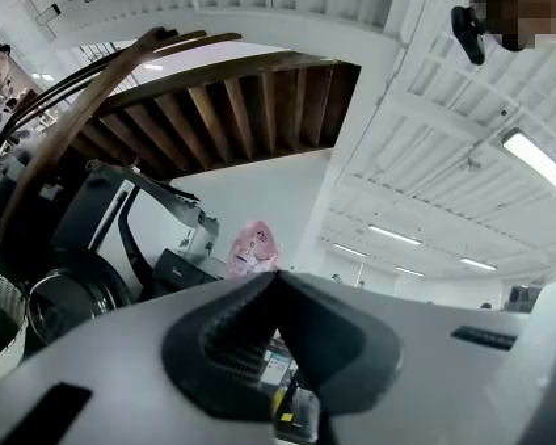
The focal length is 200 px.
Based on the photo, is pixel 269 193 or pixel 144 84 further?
pixel 269 193

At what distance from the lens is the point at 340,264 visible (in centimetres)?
625.4

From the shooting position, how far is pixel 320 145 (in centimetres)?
218.5

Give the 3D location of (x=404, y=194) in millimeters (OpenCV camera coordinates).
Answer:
(1980, -361, 2799)

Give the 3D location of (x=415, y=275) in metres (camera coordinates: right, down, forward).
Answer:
(4.653, 1.963, 6.173)

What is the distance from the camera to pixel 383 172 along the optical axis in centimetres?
247.6

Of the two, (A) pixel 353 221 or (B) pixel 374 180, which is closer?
(B) pixel 374 180

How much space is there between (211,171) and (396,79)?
2048mm

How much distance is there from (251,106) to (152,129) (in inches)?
35.37

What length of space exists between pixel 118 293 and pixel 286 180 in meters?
1.938

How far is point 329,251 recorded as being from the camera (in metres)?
6.282

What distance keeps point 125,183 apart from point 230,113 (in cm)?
103.9

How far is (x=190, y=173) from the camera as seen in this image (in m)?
2.176

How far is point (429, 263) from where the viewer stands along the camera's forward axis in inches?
194.48

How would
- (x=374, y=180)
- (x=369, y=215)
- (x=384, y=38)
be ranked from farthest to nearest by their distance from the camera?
1. (x=369, y=215)
2. (x=374, y=180)
3. (x=384, y=38)

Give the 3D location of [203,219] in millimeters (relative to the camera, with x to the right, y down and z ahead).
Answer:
(-593, -9, 1538)

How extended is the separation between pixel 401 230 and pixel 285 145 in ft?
10.953

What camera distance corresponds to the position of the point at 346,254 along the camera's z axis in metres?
5.990

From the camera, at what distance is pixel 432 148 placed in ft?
5.622

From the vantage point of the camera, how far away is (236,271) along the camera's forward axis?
27.73 inches

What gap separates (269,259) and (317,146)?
6.037 ft

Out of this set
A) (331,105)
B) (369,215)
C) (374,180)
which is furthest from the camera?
(369,215)

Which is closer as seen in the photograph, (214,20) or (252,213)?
(214,20)
